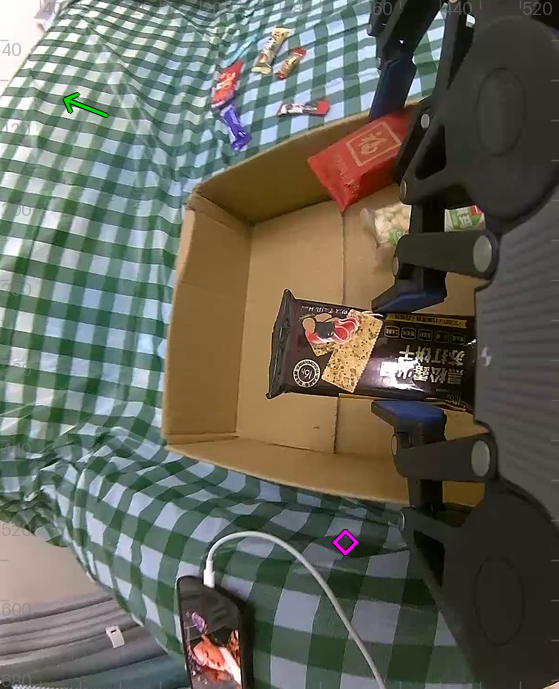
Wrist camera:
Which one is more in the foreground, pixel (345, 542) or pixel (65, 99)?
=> pixel (345, 542)
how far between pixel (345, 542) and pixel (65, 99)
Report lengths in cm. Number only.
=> 88.6
